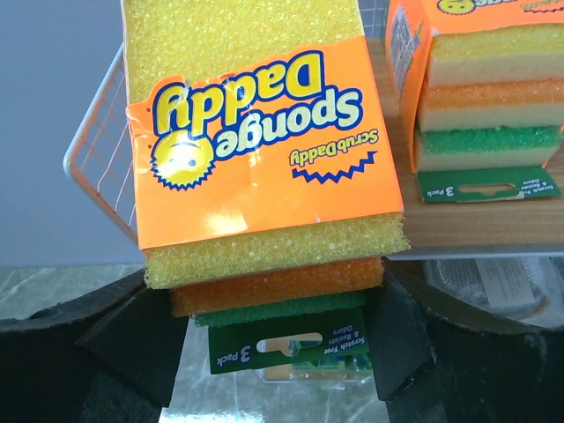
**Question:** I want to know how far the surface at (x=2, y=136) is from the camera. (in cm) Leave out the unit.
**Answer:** 39.8

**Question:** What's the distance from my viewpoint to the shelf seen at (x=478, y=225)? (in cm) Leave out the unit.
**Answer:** 17.4

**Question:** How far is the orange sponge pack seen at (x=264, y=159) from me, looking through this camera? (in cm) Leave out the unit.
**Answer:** 9.5

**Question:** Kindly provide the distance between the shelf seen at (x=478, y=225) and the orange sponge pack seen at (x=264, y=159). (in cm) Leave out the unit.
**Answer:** 13.1

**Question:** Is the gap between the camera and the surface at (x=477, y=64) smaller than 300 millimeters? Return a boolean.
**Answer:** True

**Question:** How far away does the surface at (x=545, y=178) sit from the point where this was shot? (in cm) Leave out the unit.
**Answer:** 18.3

